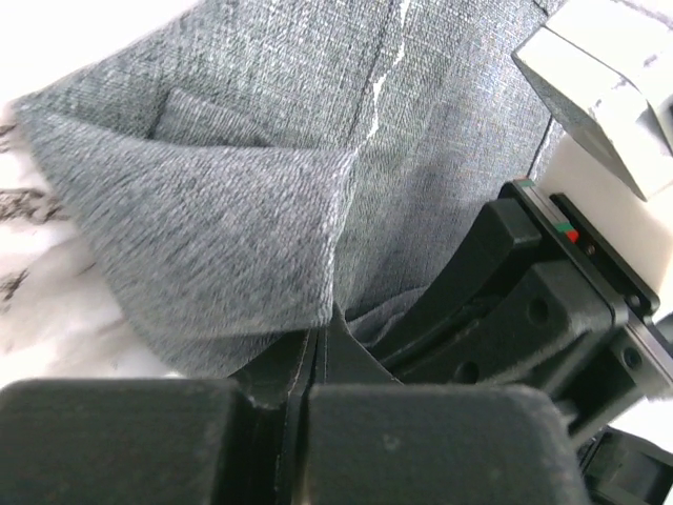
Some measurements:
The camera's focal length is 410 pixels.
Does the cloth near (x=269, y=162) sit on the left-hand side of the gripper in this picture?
Yes
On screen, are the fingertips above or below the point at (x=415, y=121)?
The fingertips appear below the point at (x=415, y=121) in the photo.
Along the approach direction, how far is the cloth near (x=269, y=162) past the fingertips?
For the fingertips to be even with the cloth near (x=269, y=162), the arm must advance 1.0 centimeters.
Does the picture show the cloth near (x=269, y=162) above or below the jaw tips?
In the picture, the cloth near (x=269, y=162) is above the jaw tips.
